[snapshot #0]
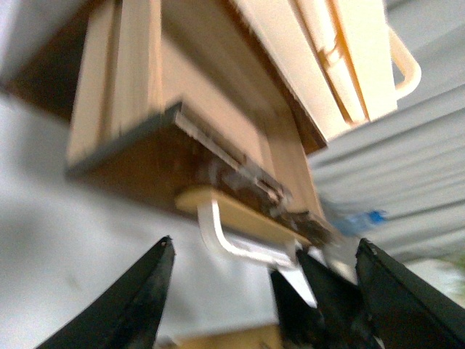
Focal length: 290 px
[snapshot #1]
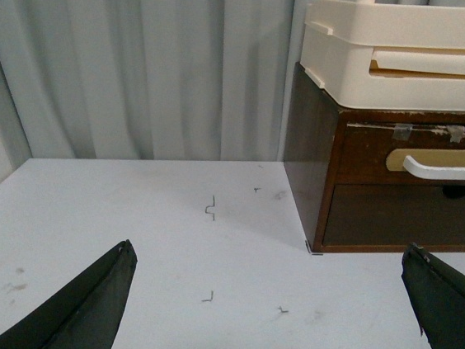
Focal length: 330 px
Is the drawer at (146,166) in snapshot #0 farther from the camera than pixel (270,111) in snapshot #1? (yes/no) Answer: No.
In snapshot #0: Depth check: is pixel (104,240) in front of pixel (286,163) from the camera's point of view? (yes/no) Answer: Yes.
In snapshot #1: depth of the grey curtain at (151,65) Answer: Around 57.6 centimeters.
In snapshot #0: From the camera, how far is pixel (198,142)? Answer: Around 12.4 centimeters.
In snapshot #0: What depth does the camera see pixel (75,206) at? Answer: Around 24.8 centimeters.
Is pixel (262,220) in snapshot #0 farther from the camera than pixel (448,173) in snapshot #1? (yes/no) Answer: No.
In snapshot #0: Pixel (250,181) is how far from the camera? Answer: Around 16.2 centimeters.
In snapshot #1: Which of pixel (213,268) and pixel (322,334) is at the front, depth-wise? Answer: Pixel (322,334).
